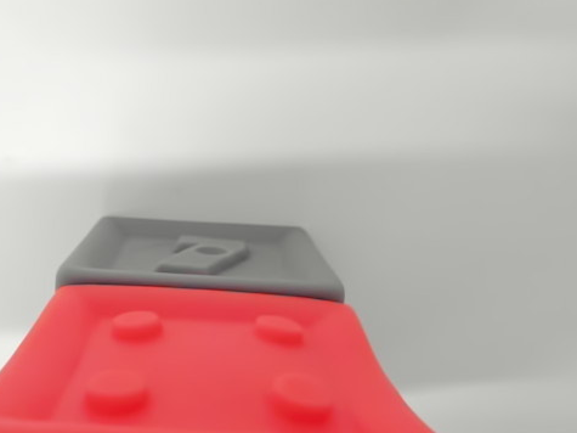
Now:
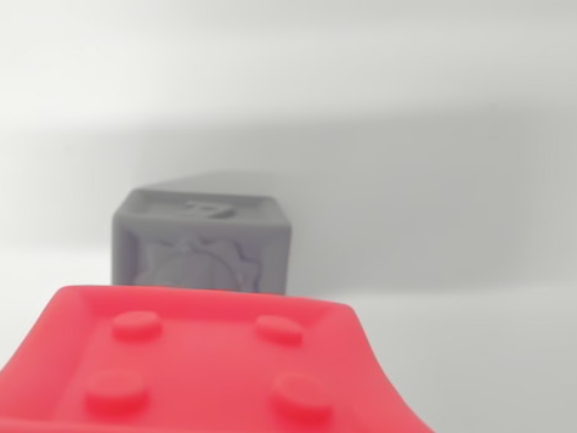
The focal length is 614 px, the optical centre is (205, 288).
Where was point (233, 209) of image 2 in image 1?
[247, 250]
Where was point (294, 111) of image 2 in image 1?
[335, 104]
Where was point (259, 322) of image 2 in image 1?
moved
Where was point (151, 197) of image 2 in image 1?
[127, 229]
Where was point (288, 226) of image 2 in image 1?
[339, 290]
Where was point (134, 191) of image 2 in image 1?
[102, 219]
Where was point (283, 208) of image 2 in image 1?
[317, 243]
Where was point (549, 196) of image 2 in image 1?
out of view
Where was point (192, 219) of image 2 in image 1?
[184, 276]
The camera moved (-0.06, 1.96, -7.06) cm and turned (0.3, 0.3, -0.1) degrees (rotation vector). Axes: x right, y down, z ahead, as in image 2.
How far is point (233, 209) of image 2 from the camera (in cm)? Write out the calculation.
In image 1: (247, 250)
Lens distortion: small
With the camera's turn undone = (247, 250) rotated by (-0.3, -0.3, 0.1) degrees = (244, 253)
Disparity in y = 253 - 209 = 44 px
Pixels from centre = 253 - 288 = -35 px
Depth = (focal length × move down - pixels from centre × move ahead) / disparity = (614 × 1.96 - (-35) × (-7.06)) / 44 = (1203.44 - 247.1) / 44 = 956.34 / 44 = 21.7 cm
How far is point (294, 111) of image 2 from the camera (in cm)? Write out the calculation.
In image 1: (335, 104)
Lens distortion: small
With the camera's turn undone = (335, 104) rotated by (-0.3, -0.3, 0.1) degrees = (332, 108)
Disparity in x = 332 - 294 = 38 px
Pixels from centre = 332 - 205 = 127 px
Depth = (focal length × move right - pixels from centre × move ahead) / disparity = (614 × (-0.06) - 127 × (-7.06)) / 38 = (-36.84 - (-896.62)) / 38 = 859.78 / 38 = 22.6 cm
